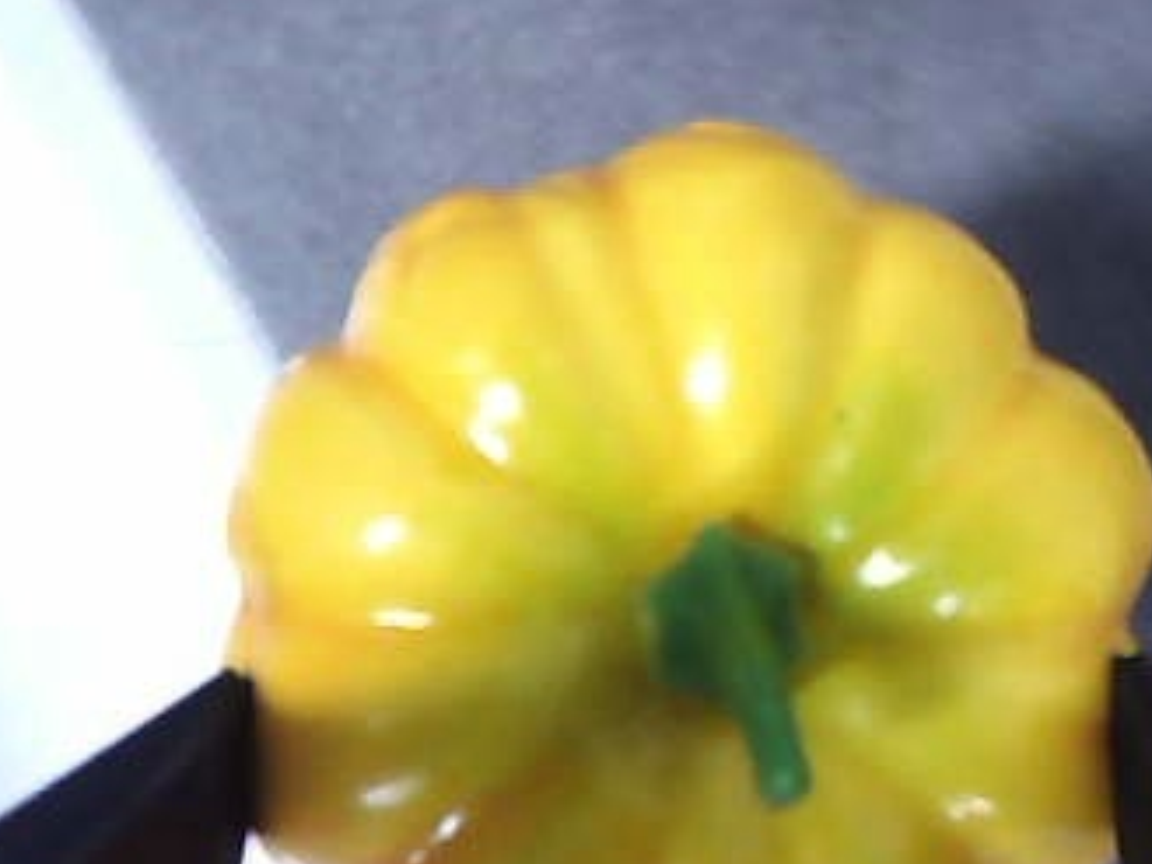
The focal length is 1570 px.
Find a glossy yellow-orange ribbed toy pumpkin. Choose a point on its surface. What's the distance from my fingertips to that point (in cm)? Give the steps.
Where the fingertips would meet: pixel (688, 719), depth ≈ 12.3 cm
Glossy yellow-orange ribbed toy pumpkin: pixel (702, 610), depth ≈ 11.1 cm
Forward = object depth - fingertip depth = 11.1 - 12.3 = -1.2 cm
Right of the fingertips ≈ 0.1 cm
Down from the fingertips ≈ -1.1 cm
Straight-line distance = √(forward² + right² + down²) = √((-1.2)² + 0.1² + (-1.1)²) = 1.6 cm
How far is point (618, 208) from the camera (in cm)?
12.0
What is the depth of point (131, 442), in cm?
25.8
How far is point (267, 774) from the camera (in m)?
0.114
